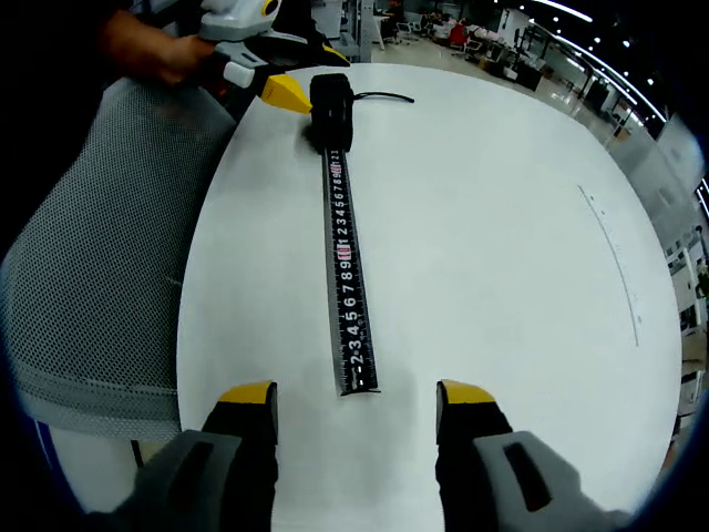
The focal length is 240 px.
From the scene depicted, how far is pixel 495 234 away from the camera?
0.205 m

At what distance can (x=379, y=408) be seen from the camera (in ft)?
0.479

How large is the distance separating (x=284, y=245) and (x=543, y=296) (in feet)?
0.832

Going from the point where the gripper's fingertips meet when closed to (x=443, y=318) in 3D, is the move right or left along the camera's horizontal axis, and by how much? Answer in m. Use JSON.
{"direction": "right", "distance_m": 0.063}

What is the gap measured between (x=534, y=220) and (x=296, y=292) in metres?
0.273

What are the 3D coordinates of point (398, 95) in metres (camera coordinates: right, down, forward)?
(0.068, -0.299, 0.309)

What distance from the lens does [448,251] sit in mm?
196

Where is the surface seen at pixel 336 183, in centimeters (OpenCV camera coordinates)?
(-2.1, -8.6, 21.2)

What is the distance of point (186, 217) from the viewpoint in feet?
0.710

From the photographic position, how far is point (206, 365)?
154 mm

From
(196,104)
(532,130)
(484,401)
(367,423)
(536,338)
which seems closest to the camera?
(484,401)

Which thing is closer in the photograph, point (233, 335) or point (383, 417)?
point (383, 417)

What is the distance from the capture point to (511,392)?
0.145 meters

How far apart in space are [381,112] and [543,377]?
1.277 feet

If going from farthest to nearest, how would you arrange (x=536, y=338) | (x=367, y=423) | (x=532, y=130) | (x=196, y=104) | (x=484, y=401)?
(x=532, y=130) > (x=196, y=104) > (x=536, y=338) > (x=367, y=423) > (x=484, y=401)

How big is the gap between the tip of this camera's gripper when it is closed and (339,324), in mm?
44

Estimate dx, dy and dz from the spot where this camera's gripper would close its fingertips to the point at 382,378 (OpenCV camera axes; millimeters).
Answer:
(14, 14, 29)

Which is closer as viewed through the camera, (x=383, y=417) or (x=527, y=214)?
(x=383, y=417)

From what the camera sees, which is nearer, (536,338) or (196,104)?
(536,338)

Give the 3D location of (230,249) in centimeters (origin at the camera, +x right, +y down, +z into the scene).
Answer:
(-11.8, -2.1, 19.5)

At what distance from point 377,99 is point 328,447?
0.456 metres

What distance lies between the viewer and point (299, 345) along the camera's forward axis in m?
0.164

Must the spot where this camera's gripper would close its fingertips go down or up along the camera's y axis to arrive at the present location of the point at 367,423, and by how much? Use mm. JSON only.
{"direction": "down", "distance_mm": 45}

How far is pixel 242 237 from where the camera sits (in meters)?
0.200

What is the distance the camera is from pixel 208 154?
0.820 feet

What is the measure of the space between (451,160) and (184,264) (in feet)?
1.092

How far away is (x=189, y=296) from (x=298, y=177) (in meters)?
0.163
